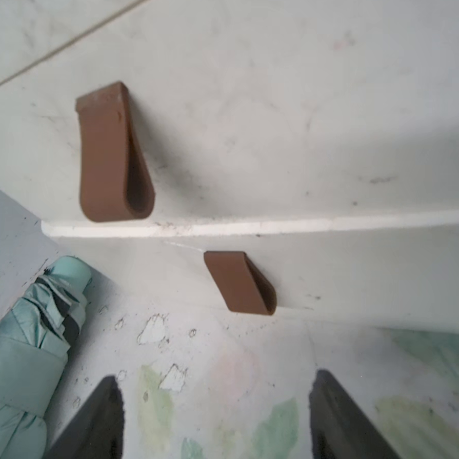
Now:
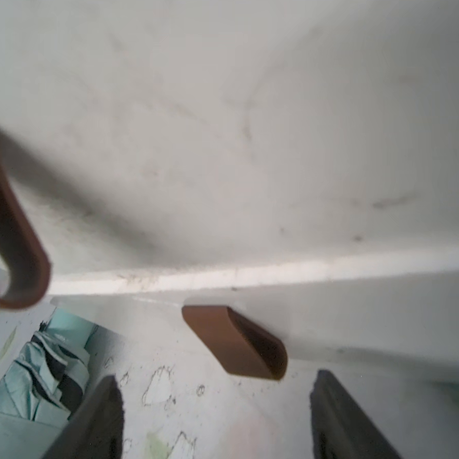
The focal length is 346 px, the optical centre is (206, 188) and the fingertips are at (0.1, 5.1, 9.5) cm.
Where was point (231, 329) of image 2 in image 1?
[244, 271]
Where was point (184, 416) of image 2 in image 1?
[176, 352]
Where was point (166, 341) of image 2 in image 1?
[165, 291]
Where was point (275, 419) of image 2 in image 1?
[257, 354]
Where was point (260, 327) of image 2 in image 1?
[262, 274]
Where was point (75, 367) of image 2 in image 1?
[76, 309]
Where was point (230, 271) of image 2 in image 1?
[256, 223]
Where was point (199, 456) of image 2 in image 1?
[189, 381]
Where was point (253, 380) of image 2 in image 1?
[243, 322]
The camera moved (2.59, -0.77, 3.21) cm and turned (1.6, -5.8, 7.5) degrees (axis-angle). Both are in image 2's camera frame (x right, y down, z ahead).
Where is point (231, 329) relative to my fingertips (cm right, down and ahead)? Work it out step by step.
Same point in image 1: (244, 271)
Lens distortion: small
With the camera's turn undone = (244, 271) rotated by (-1.6, 5.8, -7.5) degrees = (292, 275)
Disparity in x = 292 − 231 = 61 px
Pixels from centre = 292 − 206 = 86 px
Depth = (focal length × move right − pixels from centre × move ahead) ÷ disparity = (346 × 2.59 − 86 × 3.21) ÷ 61 = (896.14 − 276.06) ÷ 61 = 620.08 ÷ 61 = 10.2 cm
Right of the camera ≈ 0.8 cm
Down from the camera ≈ 3.9 cm
From the fingertips = (right, down, depth) − fingertips = (0.8, 3.9, 10.2) − (0.1, 5.1, 9.5) = (0.7, -1.2, 0.7) cm
Is that point where the fingertips would close? maybe
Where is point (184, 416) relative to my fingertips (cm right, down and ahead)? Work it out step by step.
Same point in image 1: (176, 352)
Lens distortion: small
With the camera's turn undone = (176, 352) rotated by (-1.6, 5.8, -7.5) degrees = (233, 364)
Disparity in y = 364 − 416 = -52 px
Pixels from centre = 364 − 188 = 176 px
Depth = (focal length × move down − pixels from centre × move ahead) ÷ disparity = (346 × (-0.77) − 176 × 3.21) ÷ (-52) = (-266.42 − 564.96) ÷ (-52) = -831.38 ÷ (-52) = 16.0 cm
Right of the camera ≈ -1.0 cm
Down from the camera ≈ 9.8 cm
From the fingertips = (right, down, depth) − fingertips = (-1.0, 9.8, 16.0) − (0.1, 5.1, 9.5) = (-1.1, 4.7, 6.5) cm
Is that point where the fingertips would close? no
